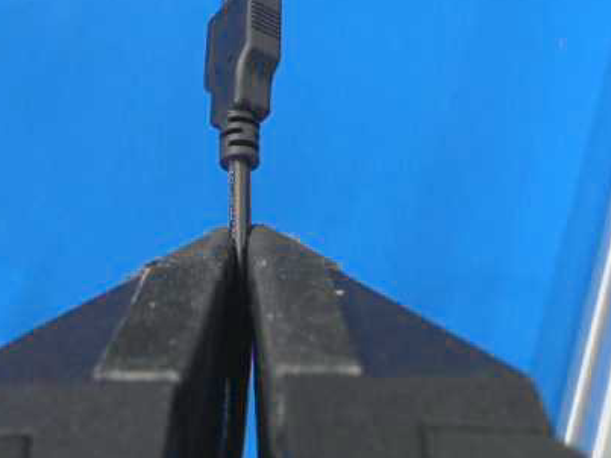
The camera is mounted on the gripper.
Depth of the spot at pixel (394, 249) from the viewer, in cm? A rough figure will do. 26 centimetres
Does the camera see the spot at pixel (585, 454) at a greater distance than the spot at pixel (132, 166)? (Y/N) N
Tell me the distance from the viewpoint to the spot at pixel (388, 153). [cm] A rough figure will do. 27 centimetres
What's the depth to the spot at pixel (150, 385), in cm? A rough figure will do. 9 centimetres
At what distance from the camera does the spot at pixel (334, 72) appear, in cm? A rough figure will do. 28 centimetres
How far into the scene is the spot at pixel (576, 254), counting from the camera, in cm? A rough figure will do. 26 centimetres
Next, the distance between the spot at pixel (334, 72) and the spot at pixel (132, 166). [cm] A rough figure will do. 6 centimetres
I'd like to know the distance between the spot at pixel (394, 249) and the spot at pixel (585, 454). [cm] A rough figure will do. 7 centimetres
